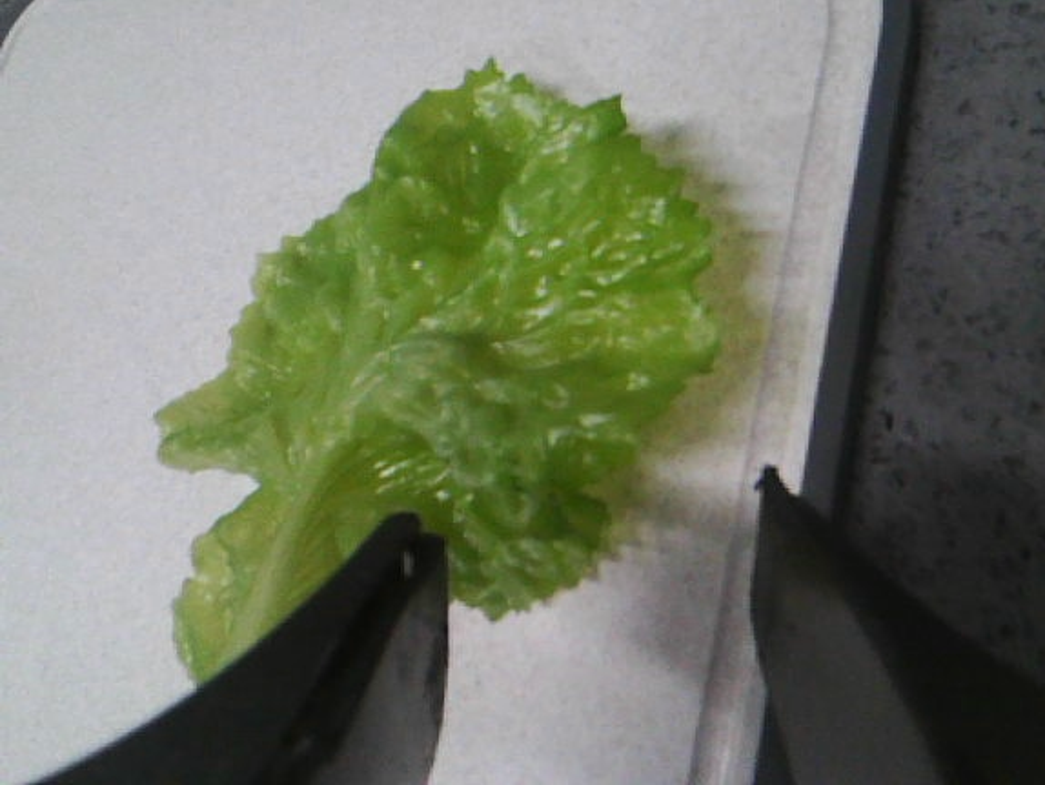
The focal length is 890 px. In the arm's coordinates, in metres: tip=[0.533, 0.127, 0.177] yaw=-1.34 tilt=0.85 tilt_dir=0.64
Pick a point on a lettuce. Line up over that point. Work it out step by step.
Lettuce: at (463, 348)
Where the gripper would land: (709, 605)
Offset right in the image ≈ -0.034 m
Offset up in the image ≈ 0.044 m
Image right, in the arm's axes = (cos(yaw), sin(yaw)) = (cos(-1.34), sin(-1.34)) = (0.229, -0.973)
Image up, in the arm's axes = (-sin(yaw), cos(yaw)) = (0.973, 0.229)
Move = offset right × image right + offset up × image up = -0.034 × (0.229, -0.973) + 0.044 × (0.973, 0.229) = (0.035, 0.043) m
Goal = tip + move = (0.533, 0.127) + (0.035, 0.043) = (0.568, 0.170) m
Length of the move = √(0.035² + 0.043²) = 0.055 m
Lined up before the move (within 0.02 m)? 0.055 ≥ 0.02, so no
